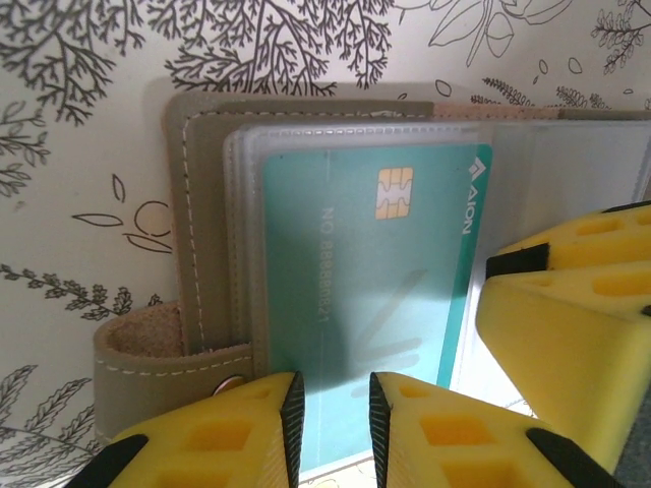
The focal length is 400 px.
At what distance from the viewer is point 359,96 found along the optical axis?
3.41 inches

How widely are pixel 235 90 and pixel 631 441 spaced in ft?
0.305

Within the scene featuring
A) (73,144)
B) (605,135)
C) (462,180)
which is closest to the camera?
(73,144)

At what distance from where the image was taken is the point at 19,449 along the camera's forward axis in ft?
0.259

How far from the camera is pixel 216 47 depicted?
72mm

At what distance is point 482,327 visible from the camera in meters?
0.094

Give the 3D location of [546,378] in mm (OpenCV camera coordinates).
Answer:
(41, 25, 74)

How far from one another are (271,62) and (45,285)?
0.059m

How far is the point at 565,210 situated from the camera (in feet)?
0.390

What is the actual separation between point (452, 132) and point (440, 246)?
2.7cm

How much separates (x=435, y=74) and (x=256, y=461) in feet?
0.288

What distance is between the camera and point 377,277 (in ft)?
0.301

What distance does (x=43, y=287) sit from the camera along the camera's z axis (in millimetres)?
72

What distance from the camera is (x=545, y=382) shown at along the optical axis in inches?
2.92

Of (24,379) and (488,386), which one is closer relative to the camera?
(24,379)

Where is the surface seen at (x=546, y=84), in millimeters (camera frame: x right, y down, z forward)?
(61, -45, 110)

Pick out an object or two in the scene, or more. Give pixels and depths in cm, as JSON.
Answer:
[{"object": "open card holder", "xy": [209, 264], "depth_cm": 8.0}]

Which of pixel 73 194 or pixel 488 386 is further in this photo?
pixel 488 386
